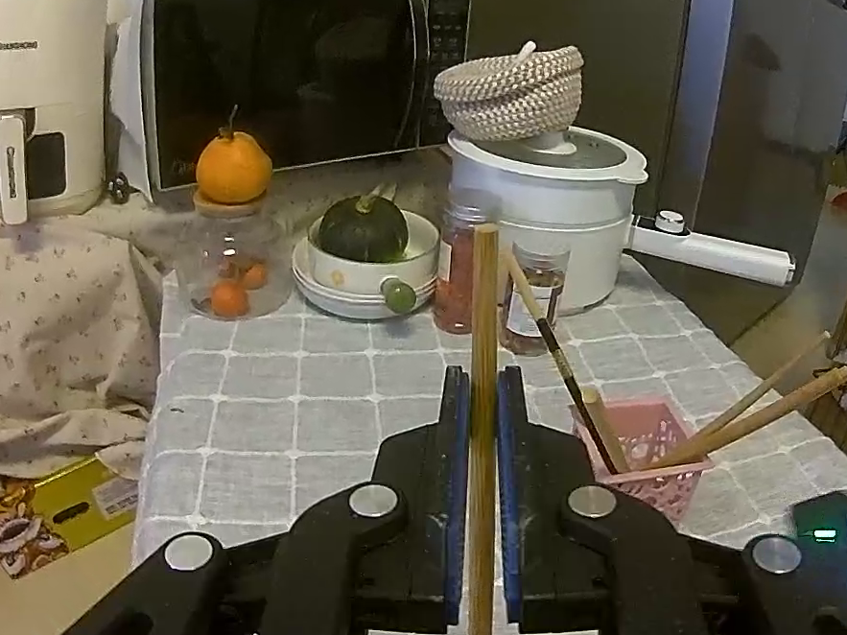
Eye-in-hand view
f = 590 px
Q: with the green squash at 367,225 as reference, is the chopstick at 697,446 up or down in the image
A: down
Q: Relative to the camera, is the green squash at 367,225 closer or farther than the basket at 649,429?
A: farther
Q: right or left: where does the green squash at 367,225 have to go to get to the basket at 649,429?
A: right
Q: Is the green squash at 367,225 too wide for fingers limited to a 4 cm opening? Reply YES or NO.
A: YES
Q: Moving the chopstick at 697,446 toward the green squash at 367,225: is that a move to the left or to the right in this view?
A: left
Q: Does the green squash at 367,225 need to move down or up in the image so that it reaches the basket at 649,429?
A: down
Q: quick depth q: does the chopstick at 697,446 need to go farther from the cam or closer to the cam to get to the green squash at 367,225?
A: farther
